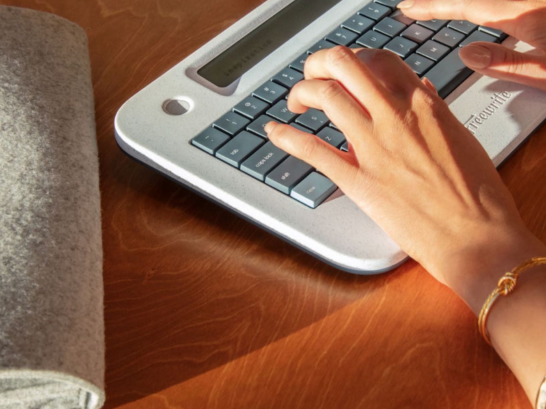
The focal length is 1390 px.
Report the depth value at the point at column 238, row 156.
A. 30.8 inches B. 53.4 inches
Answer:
A
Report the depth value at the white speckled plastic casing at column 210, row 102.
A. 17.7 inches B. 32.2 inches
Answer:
B
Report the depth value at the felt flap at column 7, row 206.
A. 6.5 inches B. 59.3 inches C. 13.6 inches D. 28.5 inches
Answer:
D
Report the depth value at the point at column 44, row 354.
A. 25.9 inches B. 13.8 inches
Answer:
A
